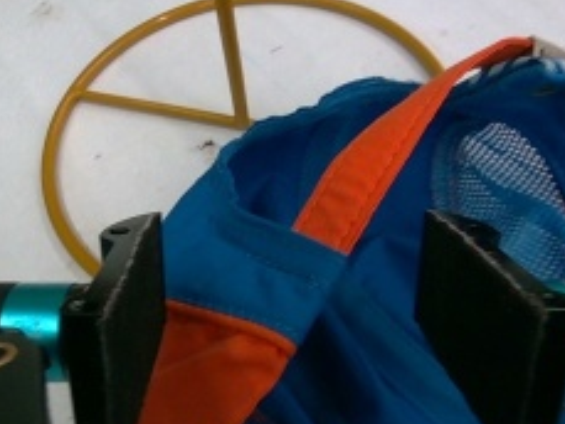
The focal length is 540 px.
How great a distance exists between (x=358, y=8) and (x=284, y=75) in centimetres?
4.8

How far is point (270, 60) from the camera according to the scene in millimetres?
232

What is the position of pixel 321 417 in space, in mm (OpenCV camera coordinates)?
(10, 53, 138)

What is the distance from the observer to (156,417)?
80mm

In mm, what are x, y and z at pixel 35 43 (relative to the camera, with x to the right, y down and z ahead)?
(-118, -81, 249)

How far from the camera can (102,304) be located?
6.8 cm

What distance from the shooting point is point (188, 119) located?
21.6cm

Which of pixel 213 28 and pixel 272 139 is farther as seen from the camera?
pixel 213 28

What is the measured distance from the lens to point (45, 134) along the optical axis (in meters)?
0.21

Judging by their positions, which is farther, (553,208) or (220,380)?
(553,208)

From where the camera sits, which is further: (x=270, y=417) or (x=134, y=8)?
(x=134, y=8)

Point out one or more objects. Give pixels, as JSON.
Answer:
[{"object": "cap", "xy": [331, 297]}]

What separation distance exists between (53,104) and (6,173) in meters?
0.04

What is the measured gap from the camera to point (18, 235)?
0.623 feet

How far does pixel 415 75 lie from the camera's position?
222 millimetres

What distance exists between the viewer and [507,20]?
238 millimetres

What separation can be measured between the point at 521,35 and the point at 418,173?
0.343 feet

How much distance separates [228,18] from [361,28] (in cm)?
9.0
